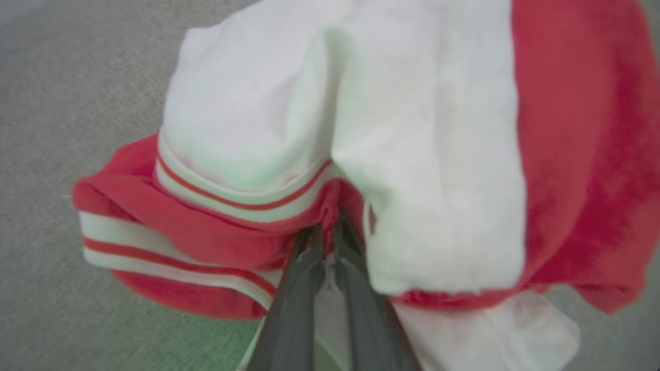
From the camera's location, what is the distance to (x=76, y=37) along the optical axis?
161 millimetres

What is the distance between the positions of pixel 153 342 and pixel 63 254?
60 millimetres

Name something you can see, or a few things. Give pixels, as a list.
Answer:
- garment (566,129)

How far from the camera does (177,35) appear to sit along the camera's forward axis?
15.8 cm

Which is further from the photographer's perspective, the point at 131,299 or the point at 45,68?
the point at 45,68

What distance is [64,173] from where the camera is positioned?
0.410 ft

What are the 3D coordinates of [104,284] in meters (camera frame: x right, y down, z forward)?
(-0.098, 0.046, 0.108)

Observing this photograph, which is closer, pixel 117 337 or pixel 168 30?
pixel 117 337

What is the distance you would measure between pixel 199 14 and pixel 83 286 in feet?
0.553

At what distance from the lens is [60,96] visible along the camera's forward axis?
5.60 inches

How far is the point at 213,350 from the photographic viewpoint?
10.2 centimetres

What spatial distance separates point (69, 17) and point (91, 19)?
0.021 metres

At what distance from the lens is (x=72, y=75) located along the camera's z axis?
0.148m

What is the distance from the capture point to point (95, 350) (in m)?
0.099

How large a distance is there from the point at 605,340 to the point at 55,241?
277 mm

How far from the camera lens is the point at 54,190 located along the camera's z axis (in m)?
0.122

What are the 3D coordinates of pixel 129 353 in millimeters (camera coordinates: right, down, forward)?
(-81, 71, 100)

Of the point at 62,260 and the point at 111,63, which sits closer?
the point at 62,260
